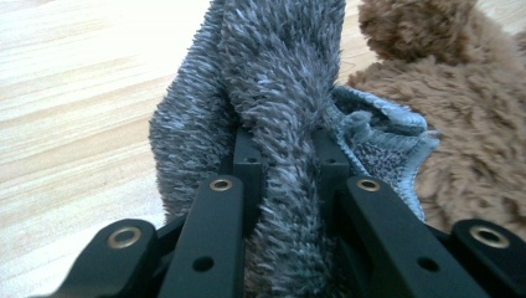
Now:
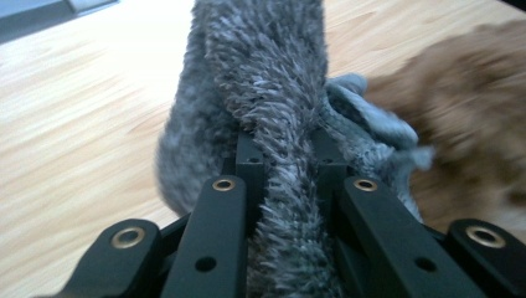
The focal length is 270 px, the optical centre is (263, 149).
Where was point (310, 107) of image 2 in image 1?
moved
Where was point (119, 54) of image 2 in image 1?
[190, 15]
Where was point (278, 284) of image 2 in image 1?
moved
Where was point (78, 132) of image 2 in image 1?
[143, 100]
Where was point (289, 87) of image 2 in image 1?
moved
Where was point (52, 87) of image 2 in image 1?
[111, 39]
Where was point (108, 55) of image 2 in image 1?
[177, 14]
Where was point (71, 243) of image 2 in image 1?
hidden
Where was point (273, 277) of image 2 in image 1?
moved
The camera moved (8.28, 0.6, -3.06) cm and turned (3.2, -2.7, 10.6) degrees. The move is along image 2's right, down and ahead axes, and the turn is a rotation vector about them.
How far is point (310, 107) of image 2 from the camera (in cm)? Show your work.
In image 1: it moved, so can't triangulate
Depth ≈ 10.0 cm
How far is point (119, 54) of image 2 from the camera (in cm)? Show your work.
In image 1: (190, 15)
Lens distortion: small
Without the rotation = (190, 15) rotated by (-3.2, 2.7, -10.6) degrees = (184, 49)
Parallax in x = 184 − 119 = 65 px
Pixels from centre = 184 − 263 = -79 px
Depth = (focal length × move right − pixels from centre × move ahead) ÷ parallax = (270 × 8.28 − (-79) × (-3.06)) ÷ 65 = (2235.6 − 241.74) ÷ 65 = 1993.86 ÷ 65 = 30.7 cm
